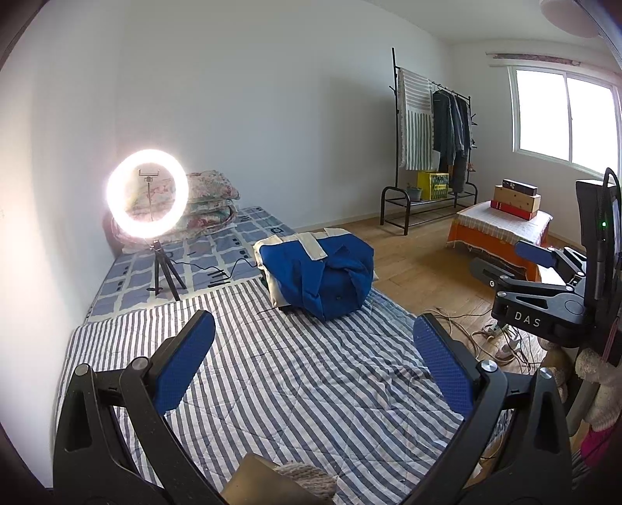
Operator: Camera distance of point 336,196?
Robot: About 215.1 centimeters
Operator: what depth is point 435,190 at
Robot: About 214.6 centimeters
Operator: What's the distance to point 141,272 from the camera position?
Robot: About 84.9 centimeters
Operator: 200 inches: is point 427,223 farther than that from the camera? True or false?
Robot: False
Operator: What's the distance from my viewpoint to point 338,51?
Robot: About 166.1 centimeters
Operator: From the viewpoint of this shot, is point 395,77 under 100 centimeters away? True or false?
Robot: False
